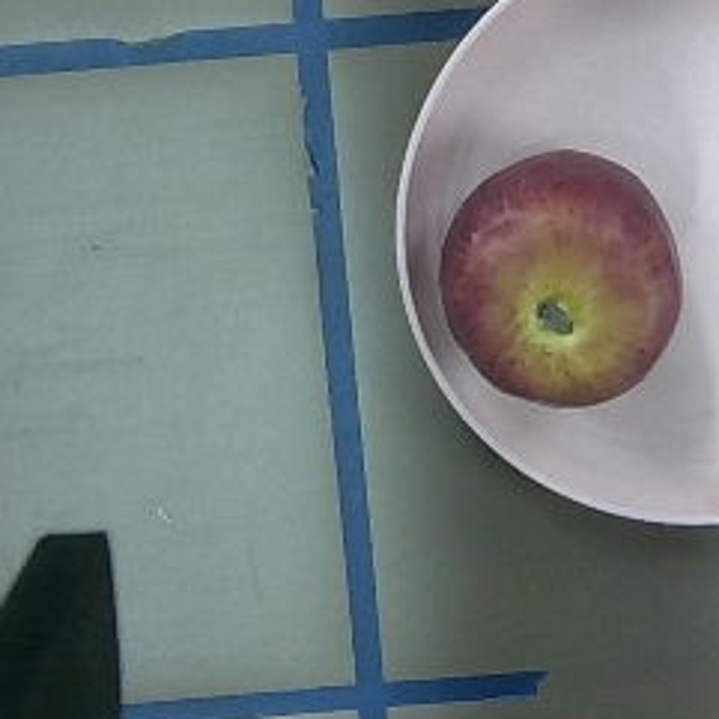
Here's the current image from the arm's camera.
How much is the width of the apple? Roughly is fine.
68 millimetres.

